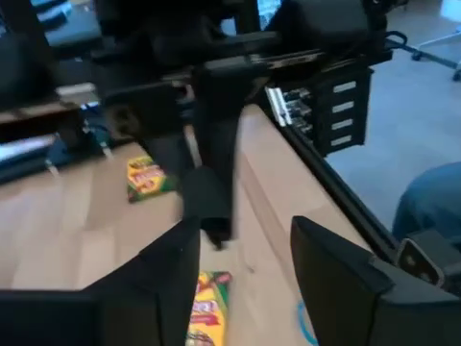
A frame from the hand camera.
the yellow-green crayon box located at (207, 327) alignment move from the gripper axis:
left by 0.02 m, down by 0.18 m
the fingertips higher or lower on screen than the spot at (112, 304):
higher
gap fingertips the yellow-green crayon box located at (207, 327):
0.22 m
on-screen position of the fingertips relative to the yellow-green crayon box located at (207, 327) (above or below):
above
